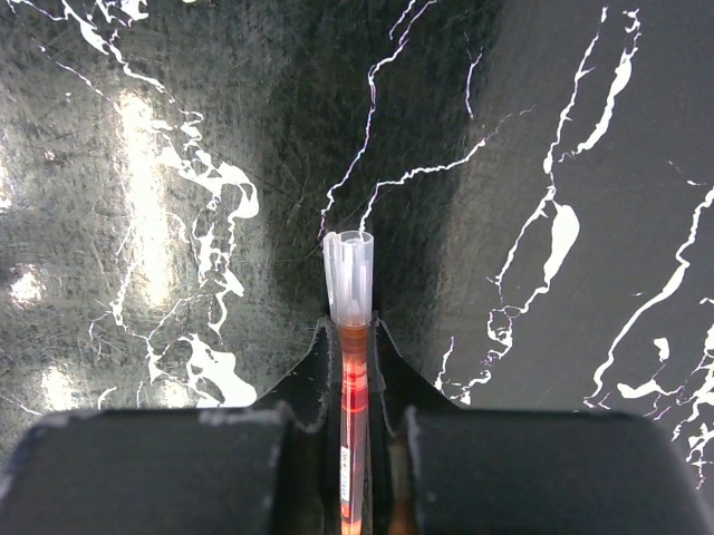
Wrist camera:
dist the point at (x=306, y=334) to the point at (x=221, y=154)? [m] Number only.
0.066
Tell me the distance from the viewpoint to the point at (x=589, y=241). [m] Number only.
0.138
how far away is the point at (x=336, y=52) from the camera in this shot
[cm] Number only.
11.1
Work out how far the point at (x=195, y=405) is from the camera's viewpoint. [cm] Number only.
17.0
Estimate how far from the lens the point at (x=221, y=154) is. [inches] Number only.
4.9
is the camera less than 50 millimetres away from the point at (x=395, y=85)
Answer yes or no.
no
